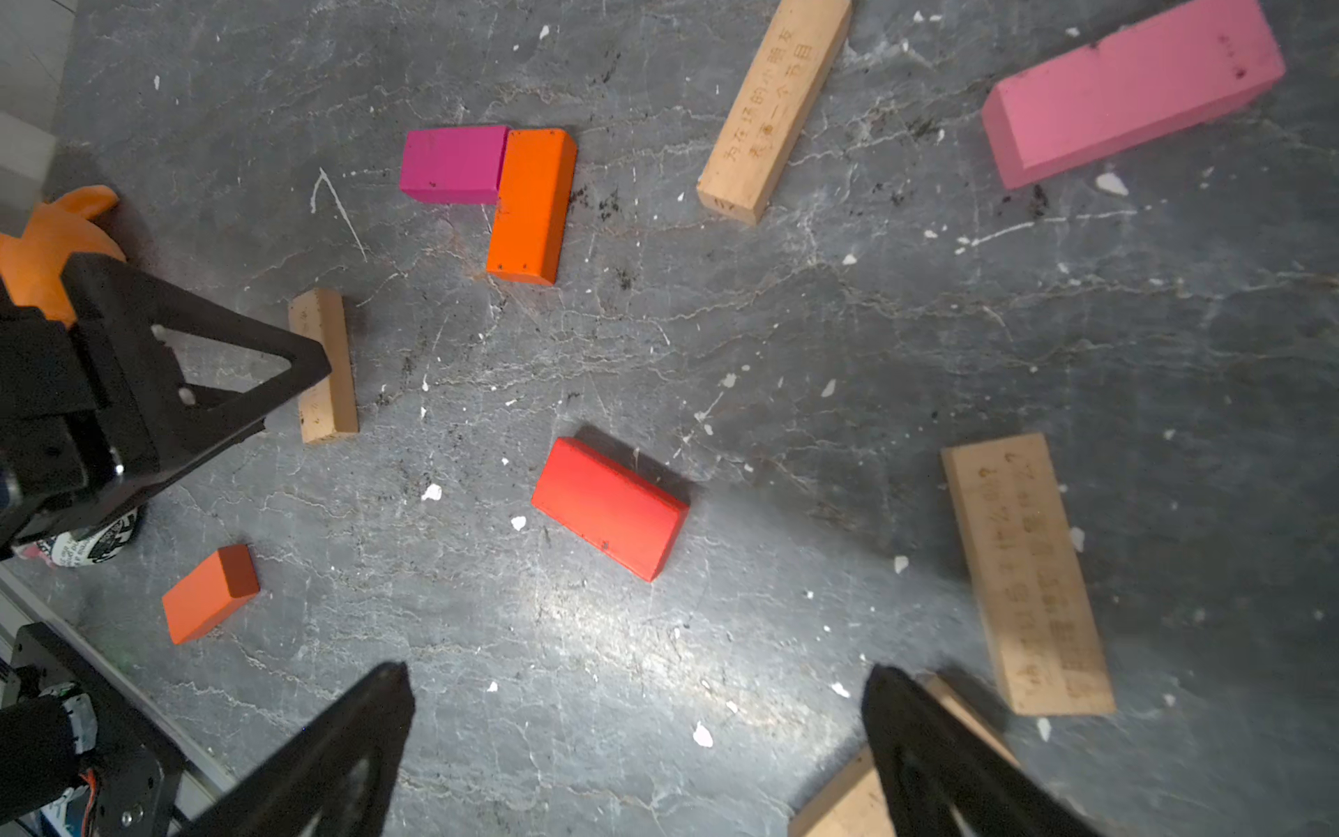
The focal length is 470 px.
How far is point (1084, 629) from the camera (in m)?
0.135
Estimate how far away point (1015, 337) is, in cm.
15.6
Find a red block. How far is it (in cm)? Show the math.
Pixel: (609, 506)
Opposite edges: (544, 467), (671, 546)
Span in pixels = √((671 − 544)² + (546 − 467)²) = 150 px
Real span ≈ 6.1 cm
Depth = focal length × real span ÷ span in pixels = 470 × 6.1 ÷ 150 = 19.1 cm
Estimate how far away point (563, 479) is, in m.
0.194
